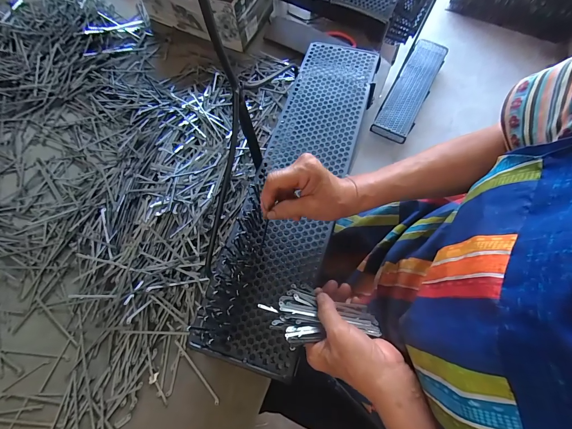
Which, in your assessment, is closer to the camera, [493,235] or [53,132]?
[493,235]

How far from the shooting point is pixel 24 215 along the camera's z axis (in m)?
0.513

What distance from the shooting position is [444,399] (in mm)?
223

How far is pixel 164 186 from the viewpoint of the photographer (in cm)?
51.1

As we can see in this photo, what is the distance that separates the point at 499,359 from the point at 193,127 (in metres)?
0.567

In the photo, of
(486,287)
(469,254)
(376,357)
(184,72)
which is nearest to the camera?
(486,287)

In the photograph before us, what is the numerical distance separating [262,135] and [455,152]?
0.372m

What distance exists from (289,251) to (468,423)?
263 millimetres

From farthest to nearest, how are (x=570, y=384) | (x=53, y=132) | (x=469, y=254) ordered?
(x=53, y=132)
(x=469, y=254)
(x=570, y=384)

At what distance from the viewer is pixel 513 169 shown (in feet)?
0.783

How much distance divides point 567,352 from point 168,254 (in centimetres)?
45.5

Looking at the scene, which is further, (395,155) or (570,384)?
(395,155)

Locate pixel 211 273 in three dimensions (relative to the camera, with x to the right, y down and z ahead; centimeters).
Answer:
(-10.6, 8.4, 40.8)

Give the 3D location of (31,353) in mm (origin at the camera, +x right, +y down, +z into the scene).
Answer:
(-382, 209, 431)

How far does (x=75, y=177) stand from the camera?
0.548 metres

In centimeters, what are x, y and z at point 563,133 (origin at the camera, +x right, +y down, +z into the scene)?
(23.8, -6.9, 24.6)

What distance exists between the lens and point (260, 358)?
14.28 inches

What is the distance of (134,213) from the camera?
501 millimetres

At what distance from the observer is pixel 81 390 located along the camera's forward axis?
41.5 centimetres

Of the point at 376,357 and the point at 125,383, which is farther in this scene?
the point at 125,383

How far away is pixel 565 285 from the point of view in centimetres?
15.7

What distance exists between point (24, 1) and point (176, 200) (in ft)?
2.367

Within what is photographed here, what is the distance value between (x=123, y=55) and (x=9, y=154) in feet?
1.073
